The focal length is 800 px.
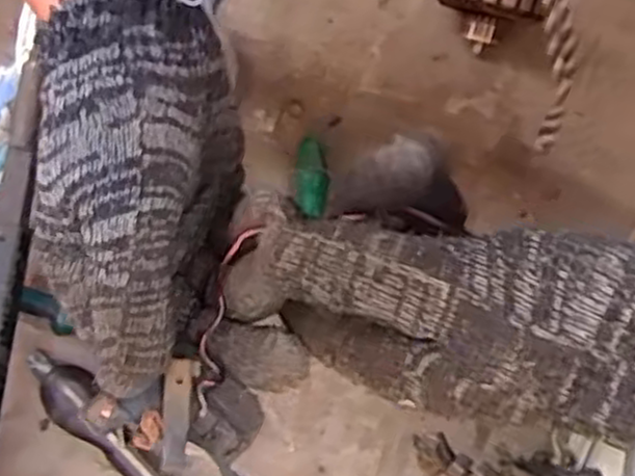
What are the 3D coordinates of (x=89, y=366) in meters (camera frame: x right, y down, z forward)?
(-0.138, 0.078, 0.476)

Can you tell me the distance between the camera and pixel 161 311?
25.1 cm

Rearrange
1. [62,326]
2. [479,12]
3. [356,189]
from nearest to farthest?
[356,189], [62,326], [479,12]

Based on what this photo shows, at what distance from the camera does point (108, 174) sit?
0.772 feet

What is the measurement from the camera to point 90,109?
23.6 cm

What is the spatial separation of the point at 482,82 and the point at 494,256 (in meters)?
0.40

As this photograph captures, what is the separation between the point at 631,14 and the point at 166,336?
0.51 m

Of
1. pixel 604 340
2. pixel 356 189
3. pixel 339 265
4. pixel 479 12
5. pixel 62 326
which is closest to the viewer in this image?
pixel 604 340

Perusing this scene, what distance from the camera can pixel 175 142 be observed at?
24.2cm

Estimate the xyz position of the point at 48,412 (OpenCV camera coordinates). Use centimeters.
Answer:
(-15.5, 10.0, 45.0)

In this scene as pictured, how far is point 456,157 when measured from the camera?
0.56 metres

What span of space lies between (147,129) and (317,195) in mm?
289

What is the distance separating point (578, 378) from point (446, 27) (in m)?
0.45

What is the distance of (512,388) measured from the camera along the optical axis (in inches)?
8.25

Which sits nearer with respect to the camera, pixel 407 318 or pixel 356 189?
pixel 407 318

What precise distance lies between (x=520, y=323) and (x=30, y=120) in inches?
12.53

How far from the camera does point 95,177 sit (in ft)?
0.78

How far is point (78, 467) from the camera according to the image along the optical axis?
451mm

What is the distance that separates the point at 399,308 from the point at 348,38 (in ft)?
1.38

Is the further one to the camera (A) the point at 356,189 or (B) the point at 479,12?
(B) the point at 479,12

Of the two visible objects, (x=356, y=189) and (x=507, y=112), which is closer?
(x=356, y=189)

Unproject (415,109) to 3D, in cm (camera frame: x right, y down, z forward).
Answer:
(6.8, -9.1, 57.1)

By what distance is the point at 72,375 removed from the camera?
449mm
